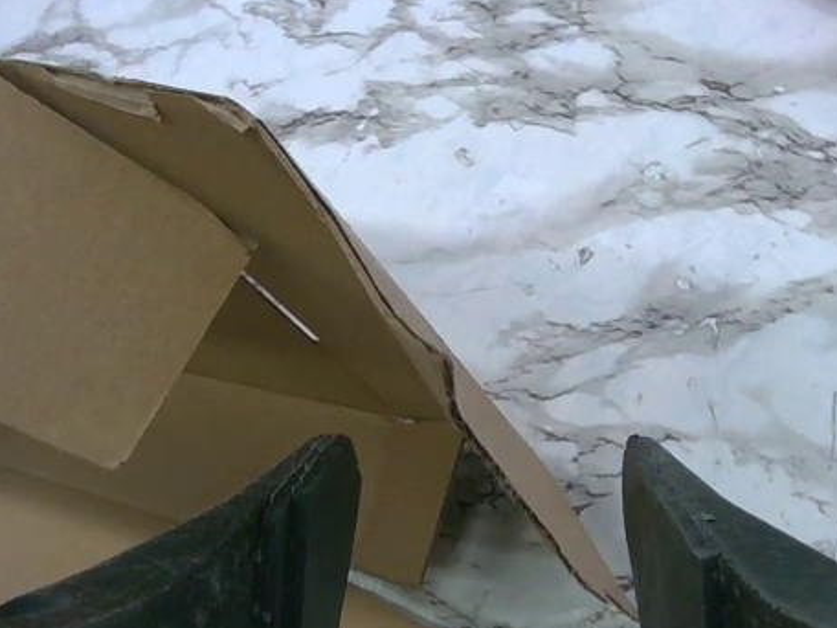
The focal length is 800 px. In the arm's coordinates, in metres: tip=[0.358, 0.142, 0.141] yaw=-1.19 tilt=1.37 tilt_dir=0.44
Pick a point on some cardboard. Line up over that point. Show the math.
Cardboard: pixel (54, 274)
Spot straight below the gripper: (613, 588)
Offset right in the picture ~ -0.070 m
Offset up in the picture ~ 0.027 m
Picture right, in the arm's axes = (cos(yaw), sin(yaw)) = (cos(-1.19), sin(-1.19)) = (0.372, -0.928)
Picture up, in the arm's axes = (-sin(yaw), cos(yaw)) = (0.928, 0.372)
Move = offset right * picture right + offset up * picture up = -0.070 * (0.372, -0.928) + 0.027 * (0.928, 0.372) = (-0.001, 0.075) m
Goal = tip + move = (0.358, 0.142) + (-0.001, 0.075) = (0.357, 0.217) m
Distance to move = sqrt((-0.001)**2 + 0.075**2) = 0.075 m
Already lined up (within 0.02 m)? 0.075 >= 0.02, so no
